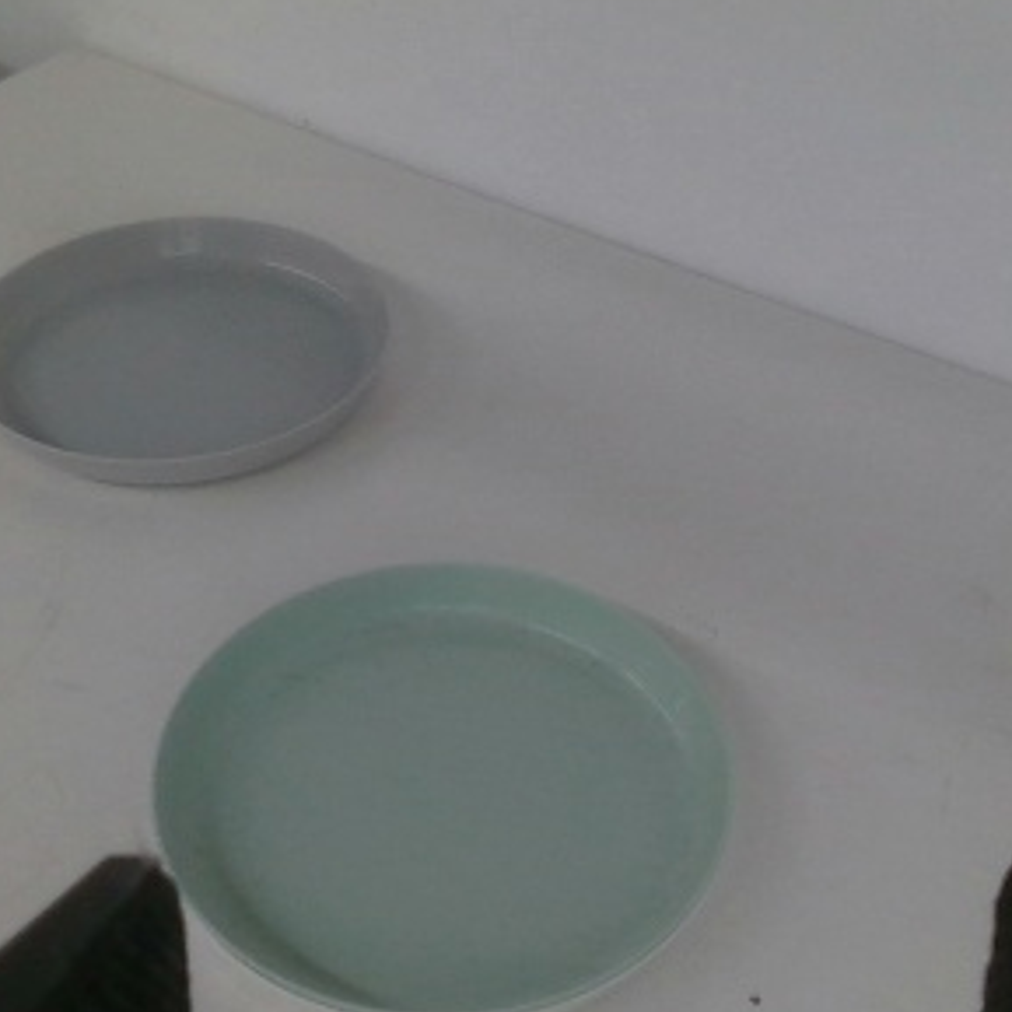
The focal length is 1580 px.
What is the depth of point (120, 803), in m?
0.525
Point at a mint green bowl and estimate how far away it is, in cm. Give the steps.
Pixel: (446, 765)
Edges: (155, 796), (726, 796)
Size in the image = 726 - 155 = 571 px
Real size: about 18.4 cm
Distance = focal length * real size / size in the image = 1580 * 18.4 / 571 = 50.9 cm
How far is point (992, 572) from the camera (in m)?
0.607
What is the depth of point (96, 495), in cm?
64.0
